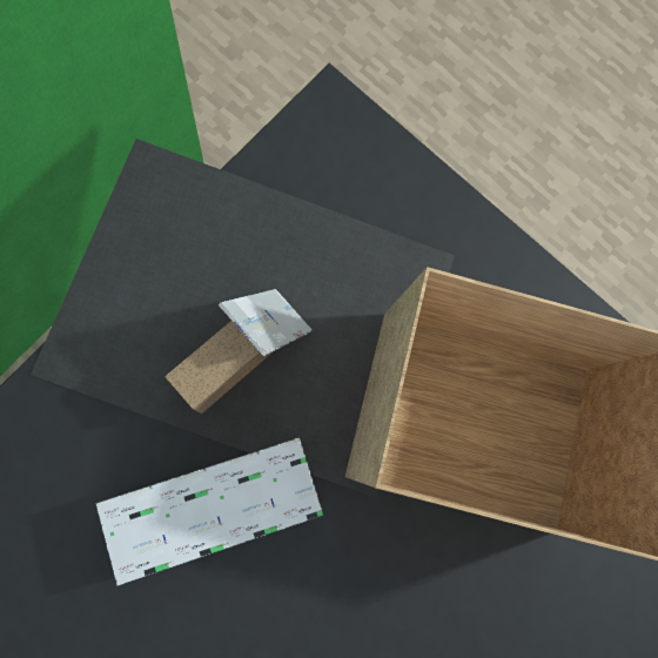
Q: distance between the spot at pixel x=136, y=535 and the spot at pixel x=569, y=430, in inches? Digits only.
20
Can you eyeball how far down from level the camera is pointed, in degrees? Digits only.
78
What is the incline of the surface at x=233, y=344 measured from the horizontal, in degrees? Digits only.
0
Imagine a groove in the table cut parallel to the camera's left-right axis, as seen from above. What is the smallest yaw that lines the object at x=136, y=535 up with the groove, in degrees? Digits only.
18
